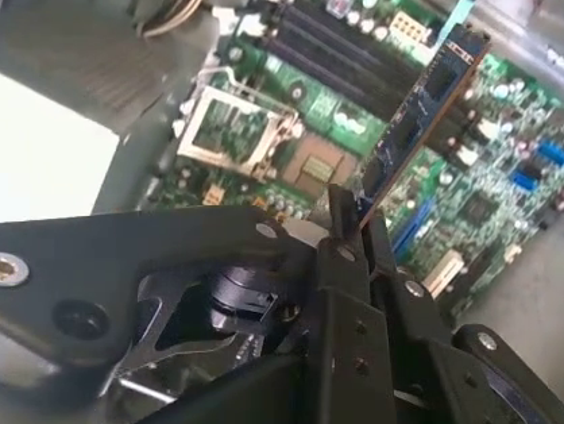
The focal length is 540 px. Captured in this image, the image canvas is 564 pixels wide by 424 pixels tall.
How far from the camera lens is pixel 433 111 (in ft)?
0.438

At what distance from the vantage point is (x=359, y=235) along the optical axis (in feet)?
0.441

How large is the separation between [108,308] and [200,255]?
0.076 ft

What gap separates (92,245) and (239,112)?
26.9cm

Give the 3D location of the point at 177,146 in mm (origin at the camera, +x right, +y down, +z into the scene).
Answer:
(-68, -43, 362)

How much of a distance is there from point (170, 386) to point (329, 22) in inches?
8.64

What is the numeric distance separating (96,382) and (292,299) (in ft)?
0.164

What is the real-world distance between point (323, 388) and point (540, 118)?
1.025 ft

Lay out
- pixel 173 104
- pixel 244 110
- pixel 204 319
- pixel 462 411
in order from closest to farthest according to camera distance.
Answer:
1. pixel 462 411
2. pixel 204 319
3. pixel 173 104
4. pixel 244 110

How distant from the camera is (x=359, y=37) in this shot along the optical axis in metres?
0.312

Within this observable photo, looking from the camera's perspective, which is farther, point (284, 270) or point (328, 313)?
point (284, 270)

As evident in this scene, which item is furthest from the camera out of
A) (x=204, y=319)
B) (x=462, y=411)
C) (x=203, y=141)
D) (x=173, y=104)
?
(x=203, y=141)

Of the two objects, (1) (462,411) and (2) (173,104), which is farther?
(2) (173,104)

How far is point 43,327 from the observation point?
0.068 m

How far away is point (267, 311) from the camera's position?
0.110 m

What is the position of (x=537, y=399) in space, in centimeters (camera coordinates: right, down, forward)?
(4.9, 3.6, 9.7)

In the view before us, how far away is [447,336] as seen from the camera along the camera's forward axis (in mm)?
108

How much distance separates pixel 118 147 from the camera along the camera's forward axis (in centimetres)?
21.4

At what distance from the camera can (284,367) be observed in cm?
8.3

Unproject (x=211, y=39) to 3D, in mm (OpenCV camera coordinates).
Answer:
(-43, -106, 338)

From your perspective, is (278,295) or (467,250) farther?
(467,250)

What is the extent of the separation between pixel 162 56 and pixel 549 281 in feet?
0.903

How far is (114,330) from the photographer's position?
73mm
